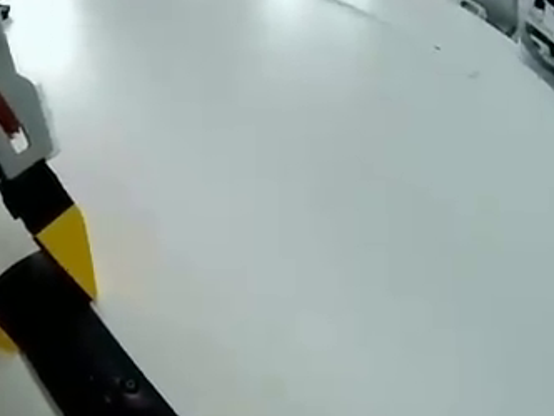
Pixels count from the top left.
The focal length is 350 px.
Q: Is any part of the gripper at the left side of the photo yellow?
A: Yes, it is.
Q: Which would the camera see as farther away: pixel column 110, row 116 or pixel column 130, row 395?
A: Pixel column 110, row 116
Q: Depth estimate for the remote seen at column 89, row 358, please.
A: About 115 millimeters
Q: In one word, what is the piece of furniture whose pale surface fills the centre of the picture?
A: Table
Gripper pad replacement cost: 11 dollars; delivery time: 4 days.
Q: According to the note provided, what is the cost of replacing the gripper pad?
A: The replacement cost is 11 dollars.
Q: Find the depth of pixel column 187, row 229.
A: About 175 millimeters
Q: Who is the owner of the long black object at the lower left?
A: The photo cannot show that.
